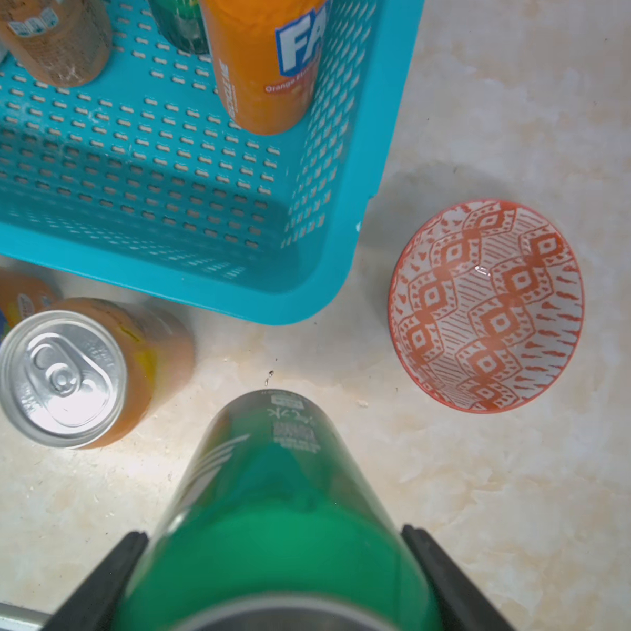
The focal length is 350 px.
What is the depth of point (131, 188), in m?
0.248
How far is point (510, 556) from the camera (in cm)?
26.7
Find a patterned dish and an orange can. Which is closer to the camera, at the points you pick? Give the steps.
Patterned dish: pixel (485, 292), depth ≈ 24.2 cm
Orange can: pixel (264, 38), depth ≈ 15.4 cm
Compare the depths: 15.4 < 24.2
Closer to the camera: orange can
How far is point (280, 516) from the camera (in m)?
0.063
